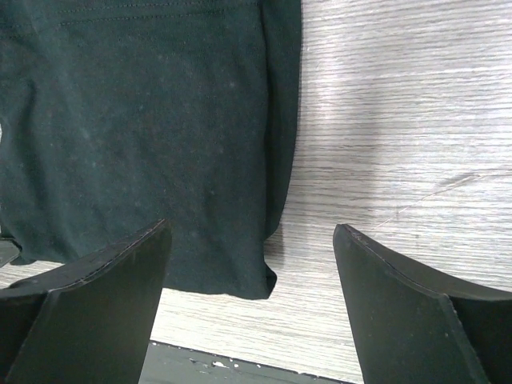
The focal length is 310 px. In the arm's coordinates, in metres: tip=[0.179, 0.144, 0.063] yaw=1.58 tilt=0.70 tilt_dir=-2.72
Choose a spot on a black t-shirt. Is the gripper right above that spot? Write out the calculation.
Black t-shirt: at (146, 112)
Where the gripper would land: (268, 212)
Offset right in the picture ≈ -0.074 m
Offset up in the picture ≈ 0.054 m
Picture right, in the arm's axes = (cos(yaw), sin(yaw)) = (cos(1.58), sin(1.58)) = (-0.009, 1.000)
Picture up, in the arm's axes = (-sin(yaw), cos(yaw)) = (-1.000, -0.009)
Move = offset right · picture right + offset up · picture up = -0.074 · (-0.009, 1.000) + 0.054 · (-1.000, -0.009) = (-0.053, -0.074) m
New position = tip + move = (0.179, 0.144) + (-0.053, -0.074) = (0.126, 0.070) m
Distance to move = √((-0.053)² + (-0.074)²) = 0.091 m
Lined up (within 0.02 m)? 0.091 ≥ 0.02, so no
